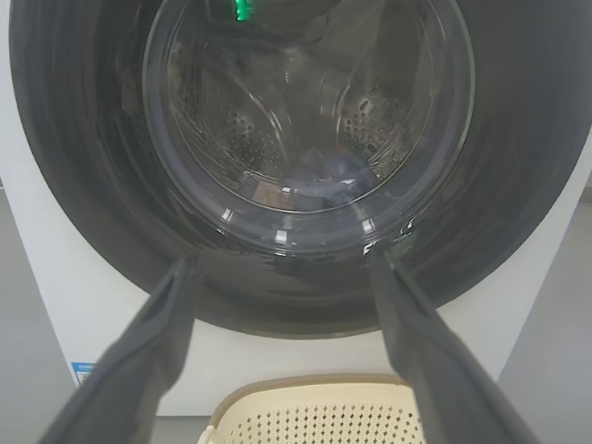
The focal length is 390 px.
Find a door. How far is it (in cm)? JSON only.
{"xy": [507, 154], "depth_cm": 36.1}
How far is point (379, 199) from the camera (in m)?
0.429
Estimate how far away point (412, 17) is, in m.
0.328
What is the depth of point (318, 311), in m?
0.430
